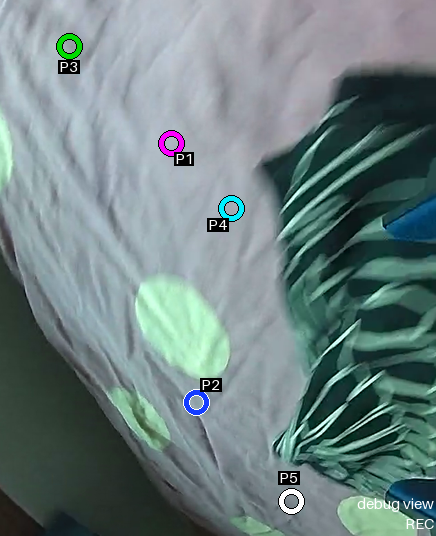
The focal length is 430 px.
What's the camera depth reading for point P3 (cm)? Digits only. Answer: 27.7
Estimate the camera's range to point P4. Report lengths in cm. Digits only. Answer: 27.2
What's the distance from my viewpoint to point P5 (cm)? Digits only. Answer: 46.0
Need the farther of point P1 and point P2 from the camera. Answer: point P2
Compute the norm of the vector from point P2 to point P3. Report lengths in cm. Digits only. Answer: 37.0
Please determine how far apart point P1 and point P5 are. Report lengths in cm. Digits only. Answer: 43.2
